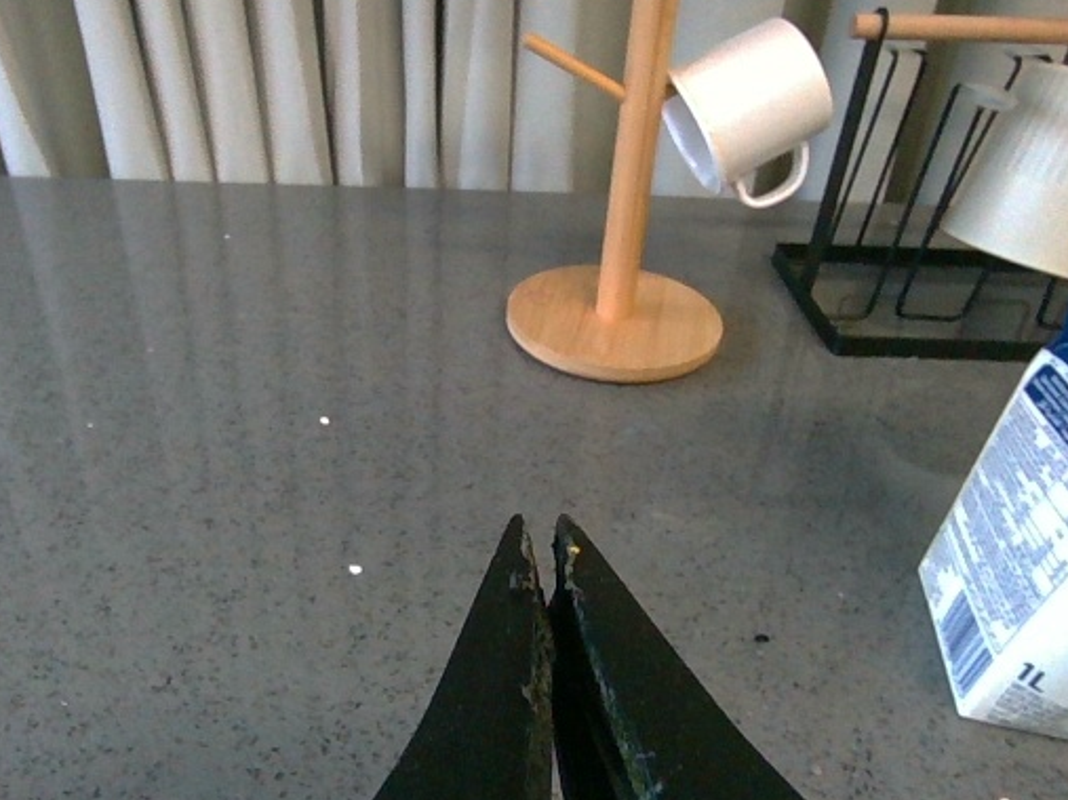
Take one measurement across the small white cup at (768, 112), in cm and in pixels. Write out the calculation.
Real size ≈ 8.5 cm
Opposite edges: (683, 158), (826, 82)
Size in the image = √((826 − 683)² + (158 − 82)²) = 162 px
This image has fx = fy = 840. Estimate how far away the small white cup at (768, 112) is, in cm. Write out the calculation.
Depth = focal length × real size / size in the image = 840 × 8.5 / 162 = 44.1 cm
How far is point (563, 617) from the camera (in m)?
0.080
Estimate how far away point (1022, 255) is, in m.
0.440
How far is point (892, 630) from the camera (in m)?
0.317
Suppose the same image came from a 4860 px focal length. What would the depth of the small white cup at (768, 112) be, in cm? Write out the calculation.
Depth = focal length × real size / size in the image = 4860 × 8.5 / 162 = 255.0 cm
